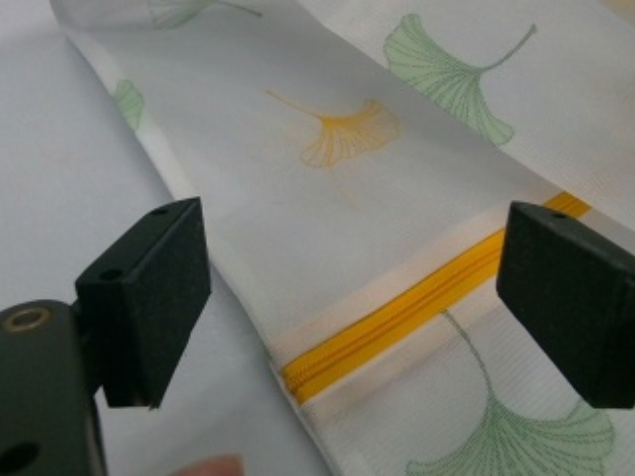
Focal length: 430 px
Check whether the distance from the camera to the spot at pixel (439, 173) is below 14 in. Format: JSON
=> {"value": true}
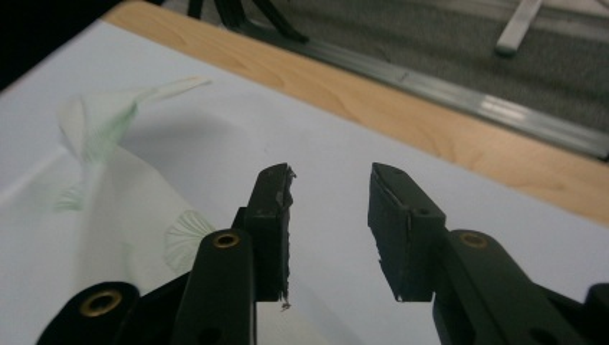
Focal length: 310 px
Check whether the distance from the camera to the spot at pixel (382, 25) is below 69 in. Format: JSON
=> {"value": true}
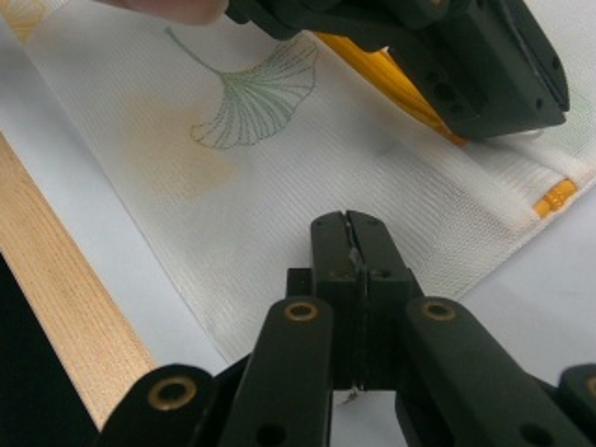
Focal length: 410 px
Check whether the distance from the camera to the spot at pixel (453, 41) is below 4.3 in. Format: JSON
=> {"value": true}
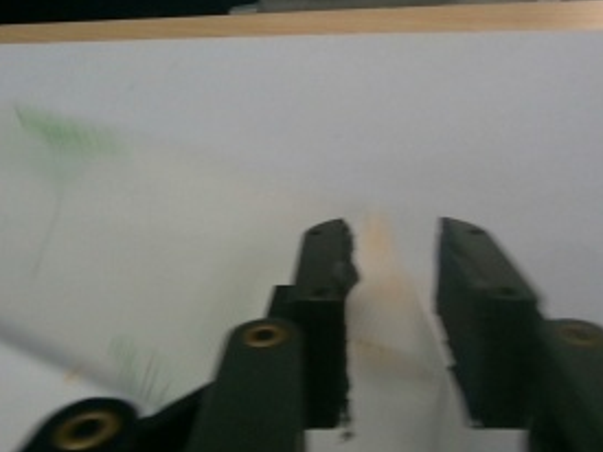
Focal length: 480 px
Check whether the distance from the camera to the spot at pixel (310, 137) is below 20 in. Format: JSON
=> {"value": true}
